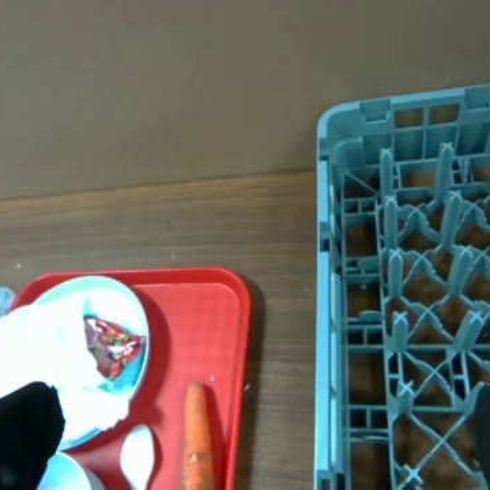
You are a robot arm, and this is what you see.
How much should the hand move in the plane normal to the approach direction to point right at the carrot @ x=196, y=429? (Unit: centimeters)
Go 6.1cm left and 24.3cm down.

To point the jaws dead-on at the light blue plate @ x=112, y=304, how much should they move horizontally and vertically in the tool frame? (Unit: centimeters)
Shift 17.2cm left and 19.6cm down.

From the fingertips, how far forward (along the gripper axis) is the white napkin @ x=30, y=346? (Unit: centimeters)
29.1cm in the pointing direction.

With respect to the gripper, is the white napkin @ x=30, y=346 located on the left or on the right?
Left, as far as I can tell.

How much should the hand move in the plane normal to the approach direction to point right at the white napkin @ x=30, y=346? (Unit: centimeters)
Move the gripper 24.0cm left and 21.0cm down.

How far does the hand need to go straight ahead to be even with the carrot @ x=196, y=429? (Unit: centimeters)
21.8cm from the fingertips.

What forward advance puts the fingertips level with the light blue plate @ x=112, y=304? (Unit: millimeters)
350mm.

